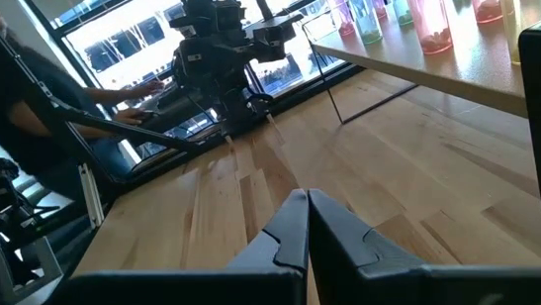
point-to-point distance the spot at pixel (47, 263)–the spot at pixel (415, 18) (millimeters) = 1756
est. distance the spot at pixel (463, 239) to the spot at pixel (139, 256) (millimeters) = 431
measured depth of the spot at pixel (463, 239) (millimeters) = 270
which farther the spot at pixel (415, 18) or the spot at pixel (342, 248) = spot at pixel (415, 18)
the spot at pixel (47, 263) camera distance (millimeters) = 1461
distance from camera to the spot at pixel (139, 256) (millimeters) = 488
